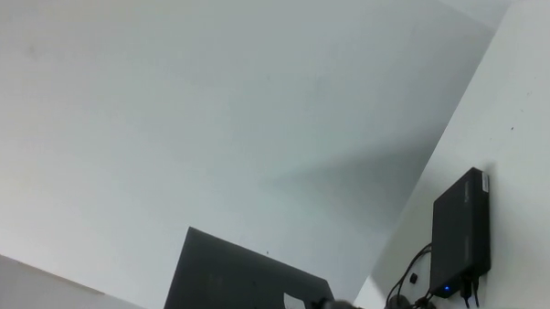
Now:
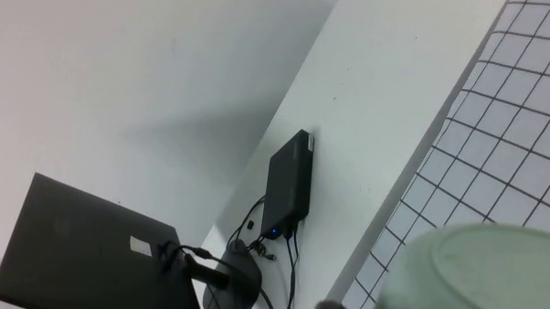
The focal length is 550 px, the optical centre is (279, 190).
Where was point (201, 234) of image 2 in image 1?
[353, 288]
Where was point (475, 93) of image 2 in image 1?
out of view
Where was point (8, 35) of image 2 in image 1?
[162, 94]
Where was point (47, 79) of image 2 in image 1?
[198, 134]
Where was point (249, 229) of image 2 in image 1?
[413, 283]
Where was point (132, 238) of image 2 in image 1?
[285, 295]
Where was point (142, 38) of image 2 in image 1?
[287, 85]
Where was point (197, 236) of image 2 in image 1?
[348, 290]
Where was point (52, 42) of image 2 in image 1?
[202, 97]
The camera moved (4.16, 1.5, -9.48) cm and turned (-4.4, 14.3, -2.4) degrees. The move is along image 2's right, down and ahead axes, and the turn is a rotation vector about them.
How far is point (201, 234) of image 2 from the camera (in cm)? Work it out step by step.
In image 1: (353, 288)
Lens distortion: small
Without the rotation = (353, 288) rotated by (4.4, -14.3, 2.4) degrees = (212, 245)
Disparity in x = 212 − 201 = 11 px
Pixels from centre = 212 − 279 = -67 px
Depth = (focal length × move right − pixels from centre × move ahead) ÷ disparity = (550 × 4.16 − (-67) × (-9.48)) ÷ 11 = (2288 − 635.16) ÷ 11 = 1652.84 ÷ 11 = 150.3 cm
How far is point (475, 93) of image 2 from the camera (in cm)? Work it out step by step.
In image 1: out of view, so can't triangulate
Estimated depth ≈ 67.7 cm
